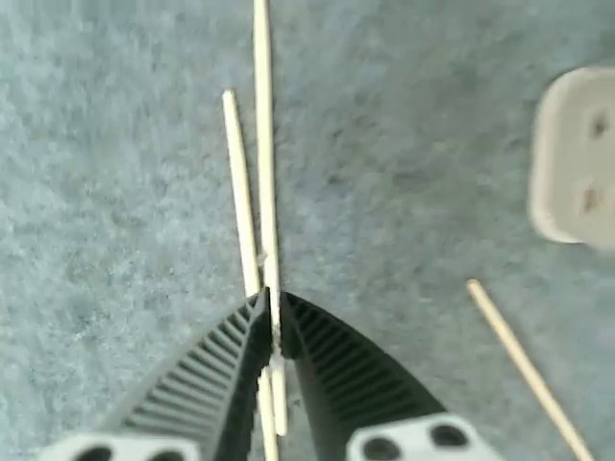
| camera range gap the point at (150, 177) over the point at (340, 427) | 97mm |
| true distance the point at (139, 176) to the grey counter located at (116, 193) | 12mm |
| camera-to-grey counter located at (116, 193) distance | 177mm |
